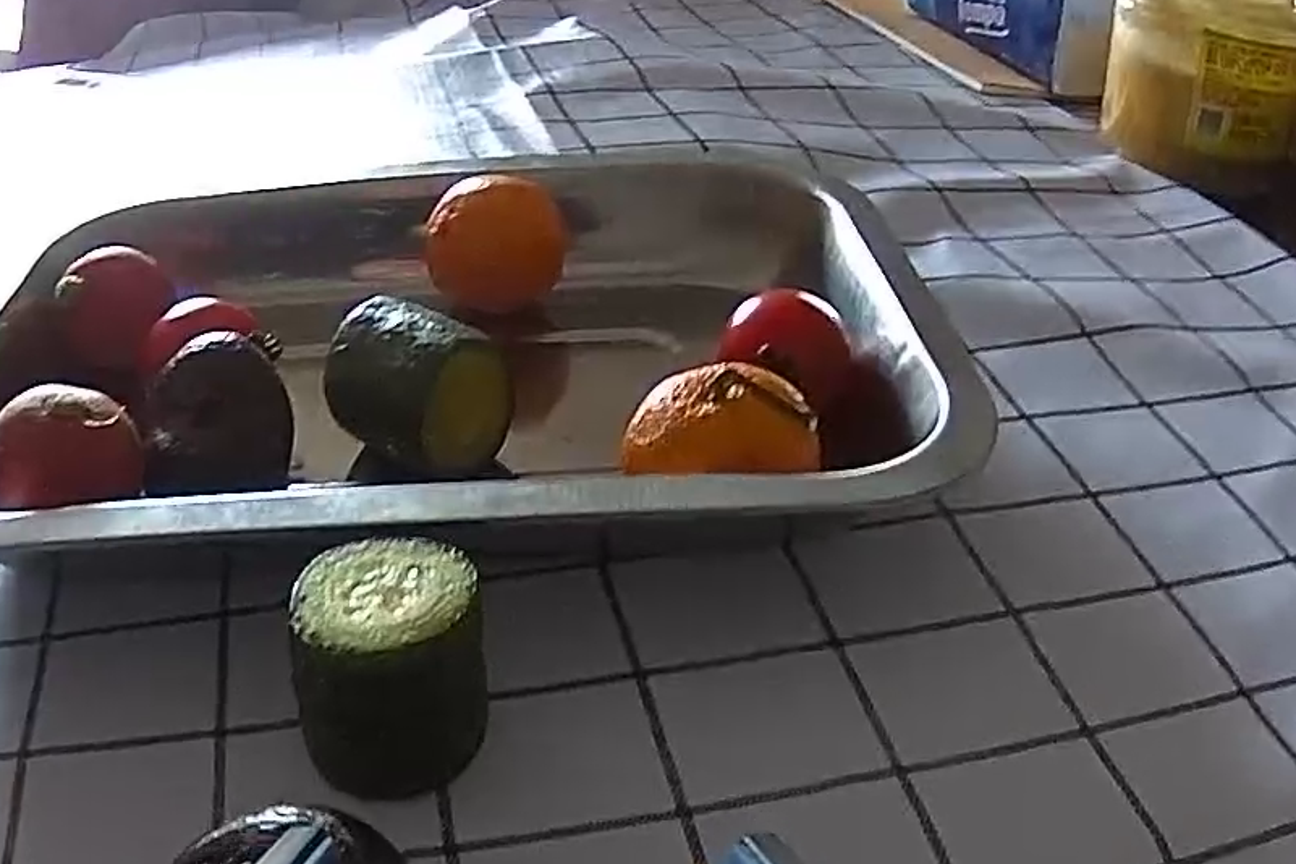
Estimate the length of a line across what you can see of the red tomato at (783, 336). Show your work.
Physical size ≈ 3.1 cm
Edge pixels: (735, 311), (851, 372)
Apparent size = √((851 − 735)² + (372 − 311)²) = 131 px
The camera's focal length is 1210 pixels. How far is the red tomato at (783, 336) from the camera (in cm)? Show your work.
Distance from the camera = focal length × physical size ÷ apparent size = 1210 × 3.1 ÷ 131 = 28.6 cm
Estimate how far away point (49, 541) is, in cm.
21.7
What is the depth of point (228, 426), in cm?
26.4
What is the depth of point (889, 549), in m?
0.255
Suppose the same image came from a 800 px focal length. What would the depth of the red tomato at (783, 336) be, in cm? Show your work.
Distance from the camera = focal length × physical size ÷ apparent size = 800 × 3.1 ÷ 131 = 18.9 cm
